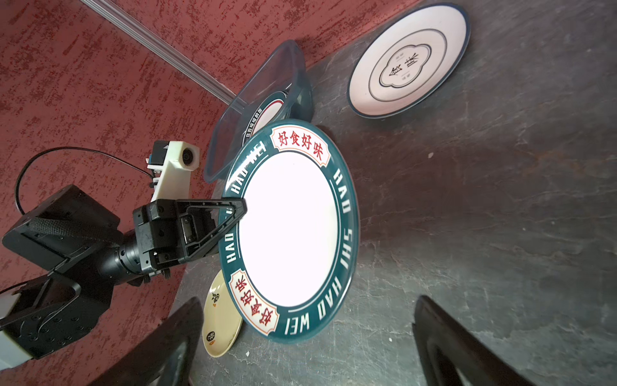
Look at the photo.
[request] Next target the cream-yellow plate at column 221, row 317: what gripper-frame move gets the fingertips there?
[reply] 0.166 meters to the left, then 0.332 meters down, then 0.224 meters forward
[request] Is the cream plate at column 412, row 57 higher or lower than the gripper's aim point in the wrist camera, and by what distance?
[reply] 0.106 meters up
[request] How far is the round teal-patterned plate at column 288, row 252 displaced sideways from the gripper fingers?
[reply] 0.013 meters to the left
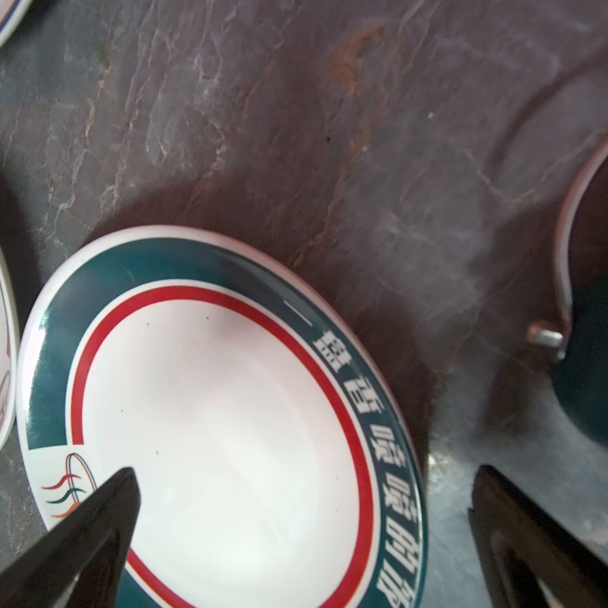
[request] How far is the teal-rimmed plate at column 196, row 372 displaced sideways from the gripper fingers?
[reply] 0.040 meters to the left
